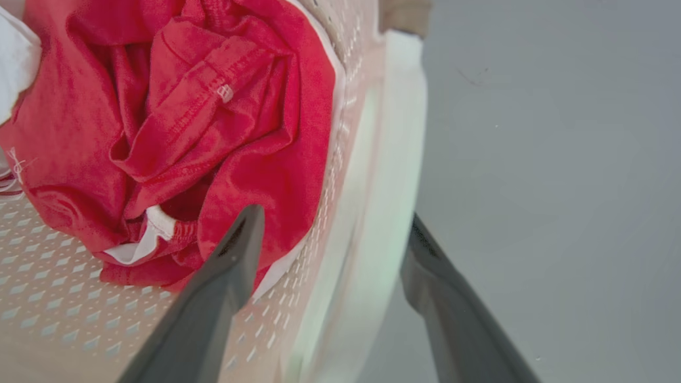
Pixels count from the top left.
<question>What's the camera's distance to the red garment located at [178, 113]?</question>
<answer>170 millimetres</answer>
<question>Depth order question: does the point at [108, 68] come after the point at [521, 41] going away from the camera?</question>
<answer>Nope</answer>
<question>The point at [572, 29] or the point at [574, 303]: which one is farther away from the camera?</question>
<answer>The point at [574, 303]</answer>
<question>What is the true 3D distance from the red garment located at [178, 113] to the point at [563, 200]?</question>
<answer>258 millimetres</answer>
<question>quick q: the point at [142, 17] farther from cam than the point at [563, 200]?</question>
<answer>Nope</answer>
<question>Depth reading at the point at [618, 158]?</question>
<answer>228 millimetres</answer>
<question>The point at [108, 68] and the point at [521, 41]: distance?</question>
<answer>252 millimetres</answer>
